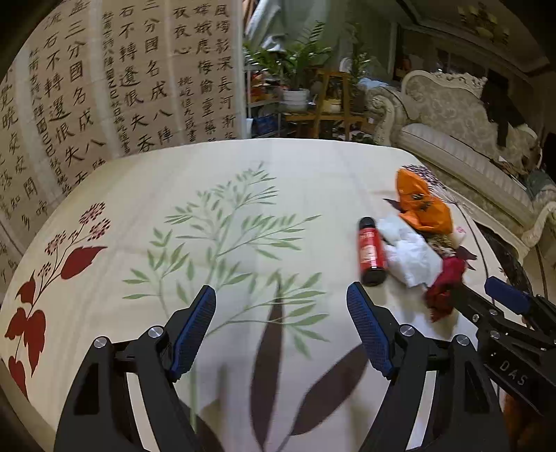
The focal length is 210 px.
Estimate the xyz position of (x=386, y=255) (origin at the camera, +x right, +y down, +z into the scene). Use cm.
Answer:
(9.0, 1.9, 16.6)

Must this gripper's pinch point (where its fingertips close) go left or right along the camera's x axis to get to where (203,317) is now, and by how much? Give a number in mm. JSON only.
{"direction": "left", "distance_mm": 38}

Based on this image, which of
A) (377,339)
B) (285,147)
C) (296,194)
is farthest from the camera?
(285,147)

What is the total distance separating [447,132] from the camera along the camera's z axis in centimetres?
132.7

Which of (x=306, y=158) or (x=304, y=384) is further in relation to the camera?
(x=306, y=158)

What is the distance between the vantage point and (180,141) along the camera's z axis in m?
0.785

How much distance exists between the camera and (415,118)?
1.377 meters

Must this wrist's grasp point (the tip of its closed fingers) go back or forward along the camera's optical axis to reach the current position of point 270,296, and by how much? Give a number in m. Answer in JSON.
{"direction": "forward", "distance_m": 0.031}

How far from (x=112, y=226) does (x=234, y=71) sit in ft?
2.970

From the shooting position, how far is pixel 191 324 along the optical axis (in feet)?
0.266

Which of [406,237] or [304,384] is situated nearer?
[304,384]

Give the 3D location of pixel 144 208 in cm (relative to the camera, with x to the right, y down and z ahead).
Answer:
(-18.0, -3.3, 24.0)

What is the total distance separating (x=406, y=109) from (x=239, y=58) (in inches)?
50.02

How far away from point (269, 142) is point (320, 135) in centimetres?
102.2

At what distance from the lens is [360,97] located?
106.2 cm

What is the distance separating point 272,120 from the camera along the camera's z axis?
131.6 cm

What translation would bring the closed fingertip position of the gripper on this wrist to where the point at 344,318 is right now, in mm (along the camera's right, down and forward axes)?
(48, 29, 17)

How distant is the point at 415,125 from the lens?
1.212m

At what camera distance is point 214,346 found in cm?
13.0

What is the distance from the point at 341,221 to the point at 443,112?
81.93 inches

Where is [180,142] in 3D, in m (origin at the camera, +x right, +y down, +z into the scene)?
(-0.433, -0.395, 0.786)

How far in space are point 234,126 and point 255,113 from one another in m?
0.392

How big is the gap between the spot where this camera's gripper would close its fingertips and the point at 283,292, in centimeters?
3.5

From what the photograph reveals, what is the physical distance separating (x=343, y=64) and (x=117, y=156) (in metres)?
2.967

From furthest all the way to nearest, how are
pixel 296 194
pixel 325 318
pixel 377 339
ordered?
pixel 296 194, pixel 325 318, pixel 377 339

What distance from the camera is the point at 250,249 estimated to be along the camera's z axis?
0.195 meters

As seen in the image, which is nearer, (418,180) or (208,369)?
(208,369)
